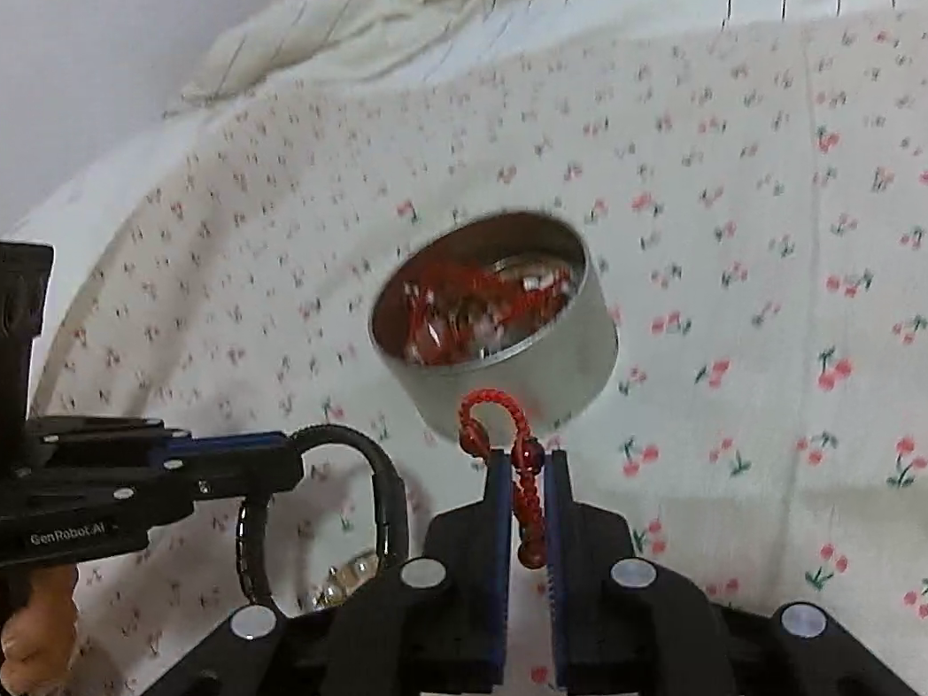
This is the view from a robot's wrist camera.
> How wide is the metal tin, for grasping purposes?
8.5 cm
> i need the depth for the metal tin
20.0 cm
